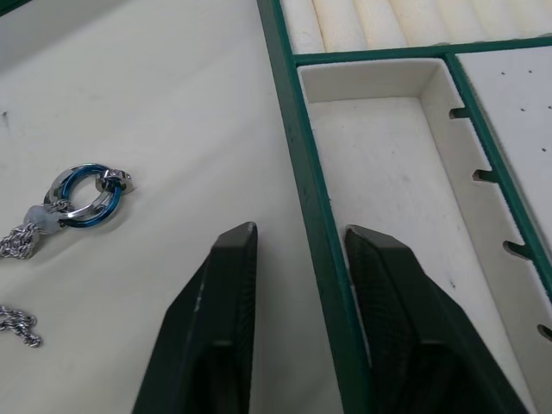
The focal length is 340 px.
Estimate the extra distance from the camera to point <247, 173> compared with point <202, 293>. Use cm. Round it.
Around 5 cm deeper.
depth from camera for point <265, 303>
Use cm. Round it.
About 10 cm from the camera.
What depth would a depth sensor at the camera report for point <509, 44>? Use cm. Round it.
I'd say 12 cm.
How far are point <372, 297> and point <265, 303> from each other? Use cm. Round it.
It comes to 3 cm.
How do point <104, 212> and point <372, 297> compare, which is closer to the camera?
Going with point <372, 297>.
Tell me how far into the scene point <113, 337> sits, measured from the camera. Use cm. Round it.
It's roughly 10 cm from the lens.
